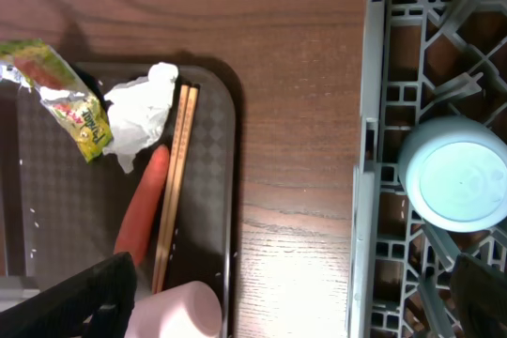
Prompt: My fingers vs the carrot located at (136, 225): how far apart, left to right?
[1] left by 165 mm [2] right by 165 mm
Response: 1

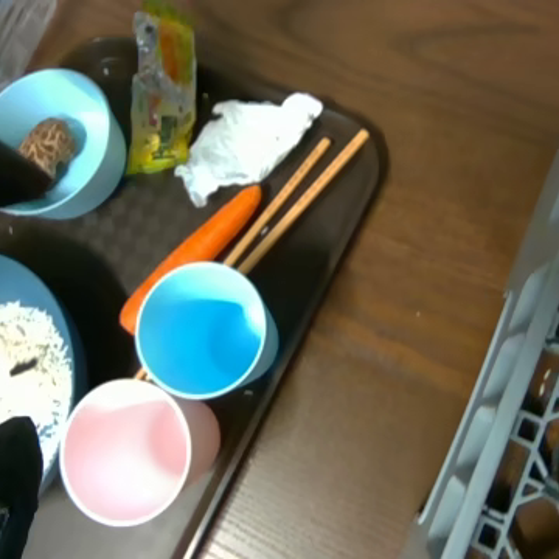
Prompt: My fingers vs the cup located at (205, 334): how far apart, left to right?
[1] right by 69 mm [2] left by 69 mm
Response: 2

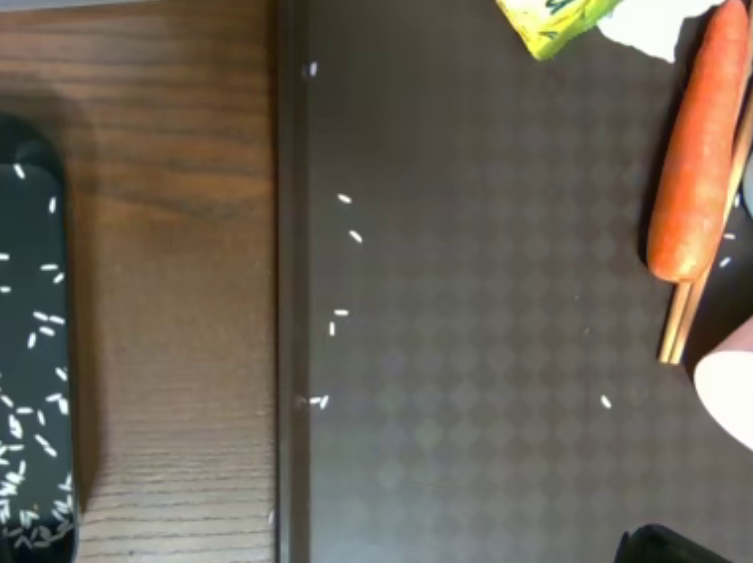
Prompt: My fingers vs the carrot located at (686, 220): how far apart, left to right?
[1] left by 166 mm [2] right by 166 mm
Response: 2

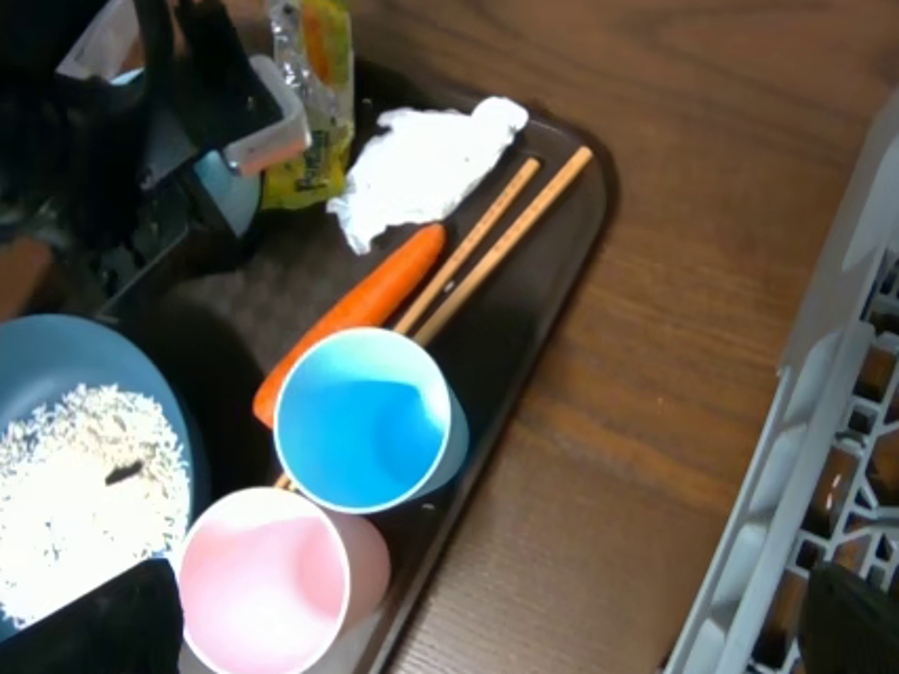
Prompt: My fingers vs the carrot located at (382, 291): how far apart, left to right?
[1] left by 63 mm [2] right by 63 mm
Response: 1

